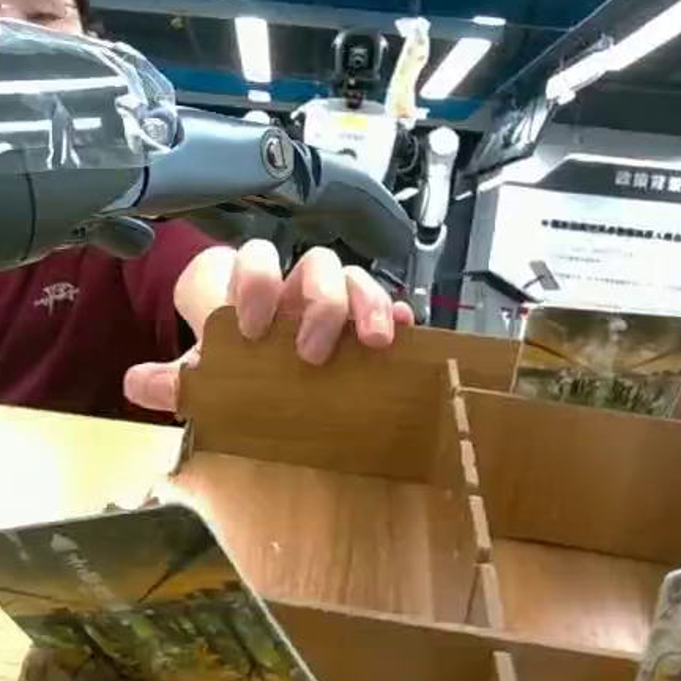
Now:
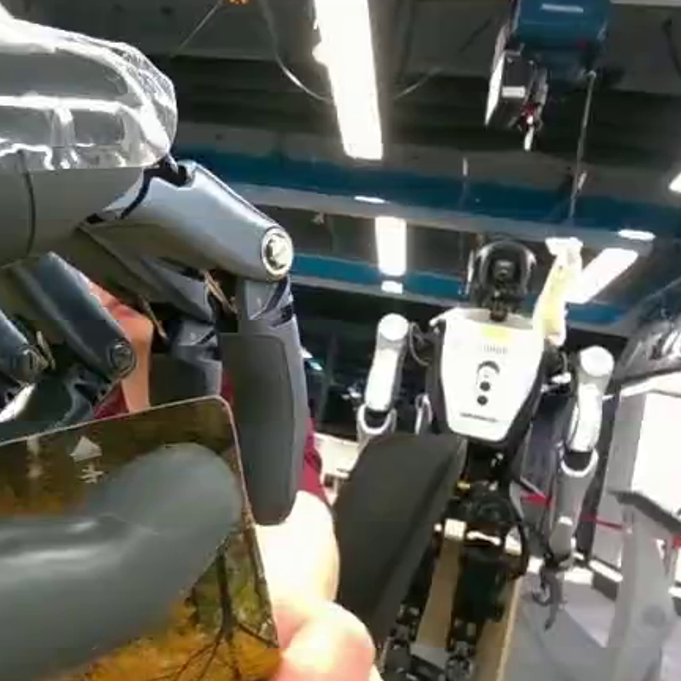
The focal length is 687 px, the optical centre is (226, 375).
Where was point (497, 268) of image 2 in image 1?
[352, 56]
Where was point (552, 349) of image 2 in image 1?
[404, 132]
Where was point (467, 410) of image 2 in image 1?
hidden
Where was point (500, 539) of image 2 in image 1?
hidden
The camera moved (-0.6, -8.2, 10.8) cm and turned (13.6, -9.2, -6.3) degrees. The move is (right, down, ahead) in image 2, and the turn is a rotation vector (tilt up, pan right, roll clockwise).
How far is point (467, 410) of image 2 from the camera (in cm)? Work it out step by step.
In image 1: hidden, so can't triangulate
Depth ≈ 197.7 cm
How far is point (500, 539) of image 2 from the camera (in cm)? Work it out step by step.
In image 1: hidden, so can't triangulate
Depth ≈ 208.0 cm
